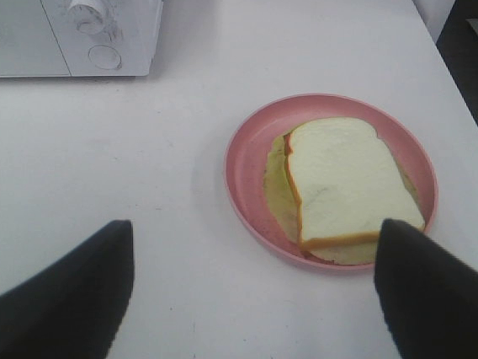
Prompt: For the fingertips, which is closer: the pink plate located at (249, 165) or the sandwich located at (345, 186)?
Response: sandwich

